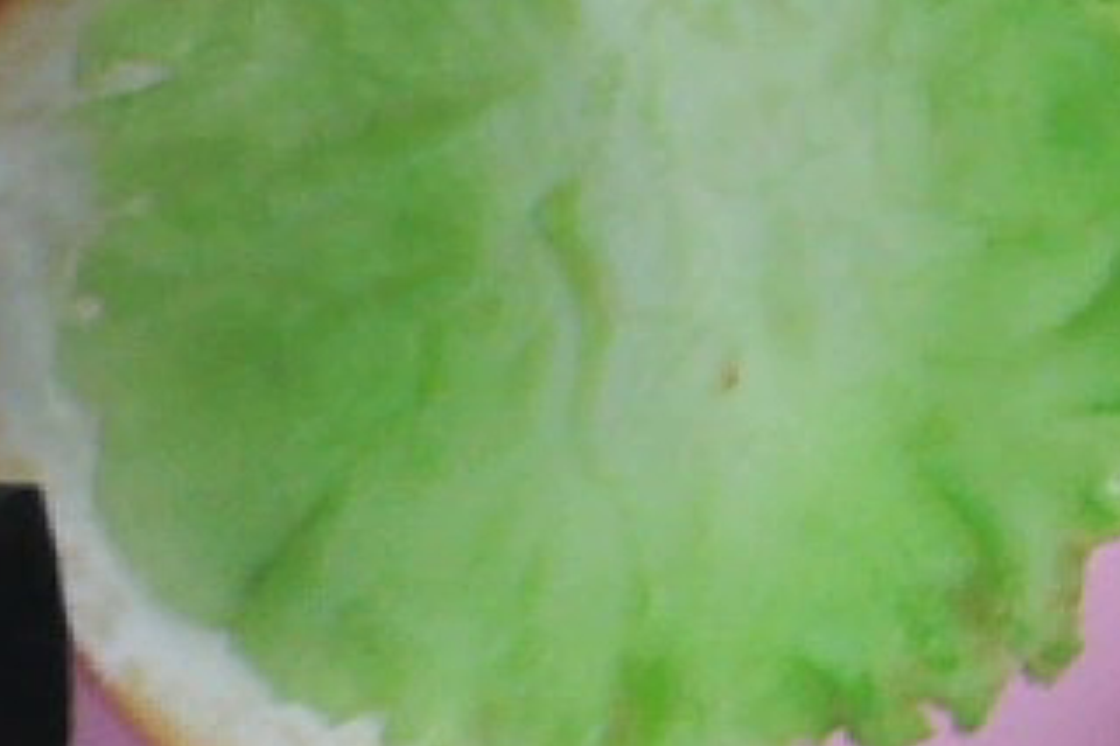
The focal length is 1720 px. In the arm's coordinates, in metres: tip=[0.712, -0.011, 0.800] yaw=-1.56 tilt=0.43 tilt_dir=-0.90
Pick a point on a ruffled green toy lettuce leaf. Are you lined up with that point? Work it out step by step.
Ruffled green toy lettuce leaf: at (659, 264)
Where the gripper would land: (528, 448)
Gap right in the picture ≈ 0.013 m
Gap up in the picture ≈ 0.016 m
Picture right, in the arm's axes = (cos(yaw), sin(yaw)) = (cos(-1.56), sin(-1.56)) = (0.011, -1.000)
Picture up, in the arm's axes = (-sin(yaw), cos(yaw)) = (1.000, 0.011)
Move = gap right × picture right + gap up × picture up = 0.013 × (0.011, -1.000) + 0.016 × (1.000, 0.011) = (0.016, -0.013) m
Goal = tip + move = (0.712, -0.011) + (0.016, -0.013) = (0.728, -0.024) m
Distance to move = √(0.016² + (-0.013)²) = 0.021 m
Lined up (within 0.02 m)? 0.021 ≥ 0.02, so no
